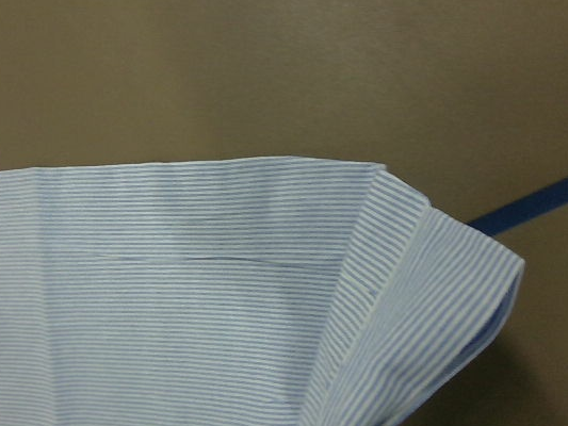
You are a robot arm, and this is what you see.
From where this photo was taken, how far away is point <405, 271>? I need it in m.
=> 0.192 metres
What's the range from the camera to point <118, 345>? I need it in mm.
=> 270 millimetres
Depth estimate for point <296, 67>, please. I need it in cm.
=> 24.3 centimetres
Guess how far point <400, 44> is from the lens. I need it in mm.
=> 228 millimetres
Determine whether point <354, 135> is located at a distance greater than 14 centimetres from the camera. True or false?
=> True
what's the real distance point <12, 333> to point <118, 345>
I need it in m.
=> 0.073 metres
